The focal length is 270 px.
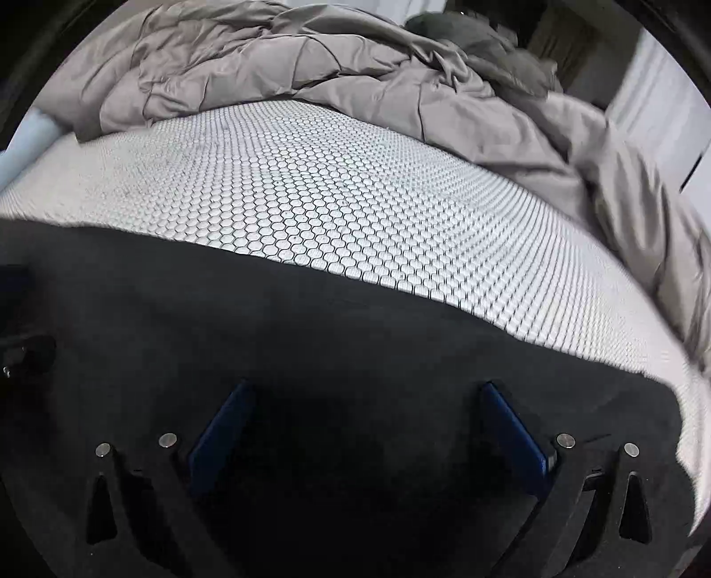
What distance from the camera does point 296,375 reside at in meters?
0.115

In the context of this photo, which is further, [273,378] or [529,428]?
[273,378]

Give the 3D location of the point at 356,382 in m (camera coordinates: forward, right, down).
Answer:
(0.116, -0.003, 0.033)

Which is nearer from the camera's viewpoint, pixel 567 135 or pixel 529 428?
pixel 529 428

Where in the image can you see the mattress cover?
(311, 200)

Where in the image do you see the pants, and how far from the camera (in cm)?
(333, 338), 12.9 cm

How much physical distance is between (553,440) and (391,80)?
22.80 inches

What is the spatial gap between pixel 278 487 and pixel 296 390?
0.140ft

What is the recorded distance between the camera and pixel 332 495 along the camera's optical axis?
8.4 cm

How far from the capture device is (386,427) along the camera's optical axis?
0.343 feet

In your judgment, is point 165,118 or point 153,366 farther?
point 165,118

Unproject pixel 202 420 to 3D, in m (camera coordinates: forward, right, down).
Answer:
(0.074, -0.054, 0.038)

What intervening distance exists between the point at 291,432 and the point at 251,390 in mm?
25

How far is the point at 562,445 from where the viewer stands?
61 millimetres

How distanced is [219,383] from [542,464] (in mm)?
126

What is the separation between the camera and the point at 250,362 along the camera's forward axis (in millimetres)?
115

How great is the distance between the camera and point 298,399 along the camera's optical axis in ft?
0.354

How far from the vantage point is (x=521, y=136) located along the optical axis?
33.0 centimetres

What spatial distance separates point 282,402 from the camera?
0.106 metres
